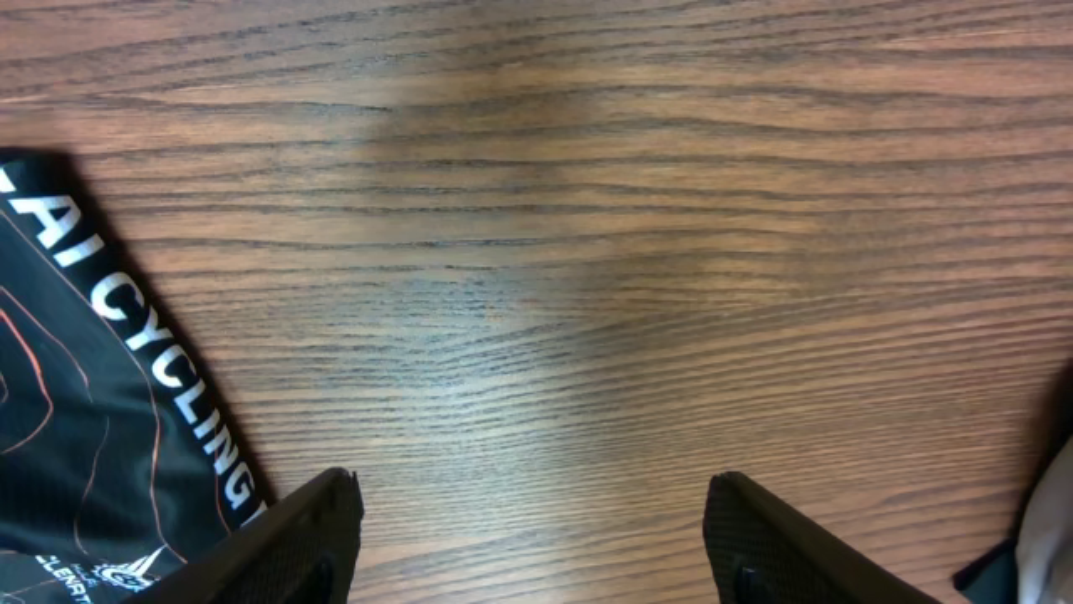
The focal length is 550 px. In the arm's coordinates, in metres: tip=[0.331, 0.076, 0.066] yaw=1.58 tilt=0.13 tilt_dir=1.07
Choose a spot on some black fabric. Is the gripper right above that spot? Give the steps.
Black fabric: pixel (131, 485)
Where the gripper would land: (504, 300)
Error right in the image ≈ -0.118 m
Error up in the image ≈ -0.056 m
Image right, in the arm's axes = (cos(yaw), sin(yaw)) = (cos(1.58), sin(1.58)) = (-0.009, 1.000)
Image up, in the arm's axes = (-sin(yaw), cos(yaw)) = (-1.000, -0.009)
Move = error right · image right + error up · image up = -0.118 · (-0.009, 1.000) + (-0.056) · (-1.000, -0.009) = (0.057, -0.117) m
Goal = tip + move = (0.331, 0.076) + (0.057, -0.117) = (0.388, -0.041) m
Distance to move = √(0.057² + (-0.117)²) = 0.130 m
Lined up (within 0.02 m)? 0.130 ≥ 0.02, so no
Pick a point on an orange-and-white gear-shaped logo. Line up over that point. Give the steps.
Orange-and-white gear-shaped logo: pixel (124, 576)
Where the gripper would land: (504, 300)
Error right in the image ≈ -0.130 m
Error up in the image ≈ -0.092 m
Image right, in the arm's axes = (cos(yaw), sin(yaw)) = (cos(1.58), sin(1.58)) = (-0.009, 1.000)
Image up, in the arm's axes = (-sin(yaw), cos(yaw)) = (-1.000, -0.009)
Move = error right · image right + error up · image up = -0.130 · (-0.009, 1.000) + (-0.092) · (-1.000, -0.009) = (0.093, -0.129) m
Goal = tip + move = (0.331, 0.076) + (0.093, -0.129) = (0.424, -0.053) m
Distance to move = √(0.093² + (-0.129)²) = 0.159 m
Lined up to begin with (within 0.02 m)? 0.159 ≥ 0.02, so no
